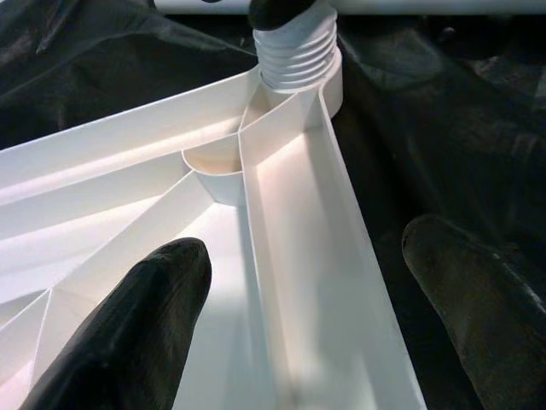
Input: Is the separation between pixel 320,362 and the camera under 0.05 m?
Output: No.
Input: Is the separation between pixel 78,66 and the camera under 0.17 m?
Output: No.
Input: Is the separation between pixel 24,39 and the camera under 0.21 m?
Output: No.
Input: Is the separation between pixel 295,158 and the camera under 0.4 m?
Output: Yes.
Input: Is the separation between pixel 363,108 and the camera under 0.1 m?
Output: No.
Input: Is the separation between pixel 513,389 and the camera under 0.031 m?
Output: No.
